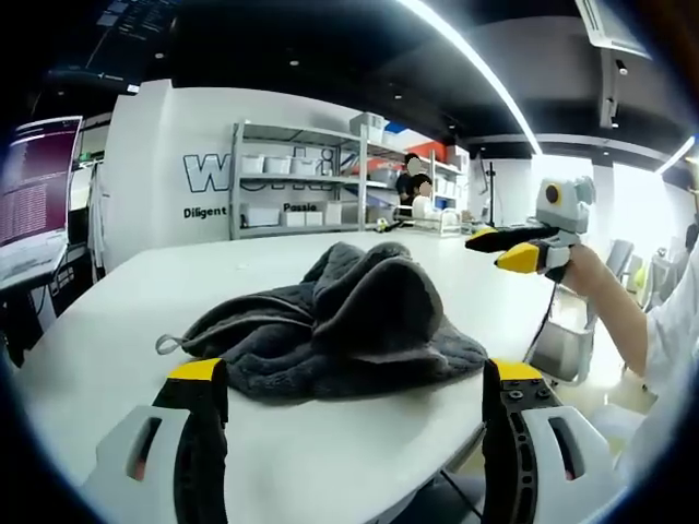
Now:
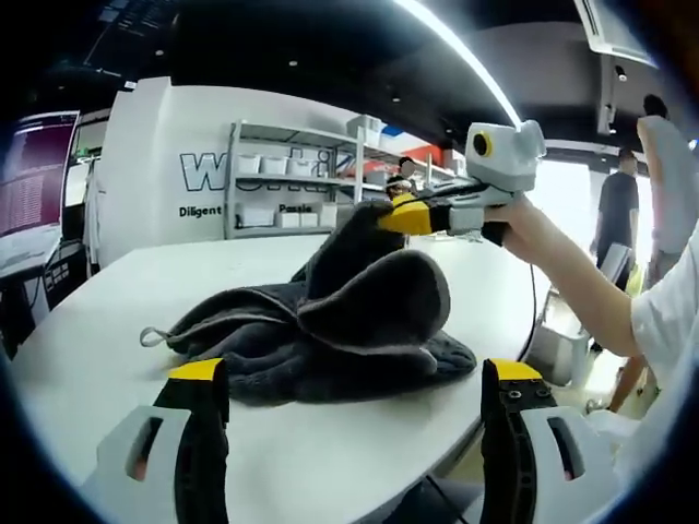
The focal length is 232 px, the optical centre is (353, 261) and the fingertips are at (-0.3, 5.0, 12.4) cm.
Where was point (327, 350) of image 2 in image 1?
[343, 348]
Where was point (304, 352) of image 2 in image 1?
[322, 351]
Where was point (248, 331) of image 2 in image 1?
[266, 332]
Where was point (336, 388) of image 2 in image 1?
[355, 385]
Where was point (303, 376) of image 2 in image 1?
[322, 374]
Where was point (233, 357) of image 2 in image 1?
[252, 359]
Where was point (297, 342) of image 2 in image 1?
[314, 341]
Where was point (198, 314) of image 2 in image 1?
[213, 318]
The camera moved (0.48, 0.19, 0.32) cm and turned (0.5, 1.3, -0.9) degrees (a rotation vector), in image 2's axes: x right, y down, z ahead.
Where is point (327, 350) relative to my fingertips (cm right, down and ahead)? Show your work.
Same point in image 1: (343, 348)
Lens distortion: small
With the camera's turn undone = (343, 348) rotated by (-0.5, -1.3, 0.9) degrees = (336, 350)
Shift in x = 336 - 327 = 9 px, too small to triangulate
Estimated depth ≈ 18.6 cm
Right of the camera ≈ -2.2 cm
Down from the camera ≈ 7.6 cm
Offset = (right, down, depth) - fingertips = (-2.2, 7.6, 18.6) - (-0.3, 5.0, 12.4) = (-1.9, 2.6, 6.2) cm
Between the fingers? no
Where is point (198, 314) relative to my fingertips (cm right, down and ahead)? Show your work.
Same point in image 1: (213, 318)
Lens distortion: too large to triangulate
Estimated depth ≈ 19.8 cm
Right of the camera ≈ -16.2 cm
Down from the camera ≈ 5.5 cm
Offset = (right, down, depth) - fingertips = (-16.2, 5.5, 19.8) - (-0.3, 5.0, 12.4) = (-15.9, 0.5, 7.4) cm
Between the fingers? no
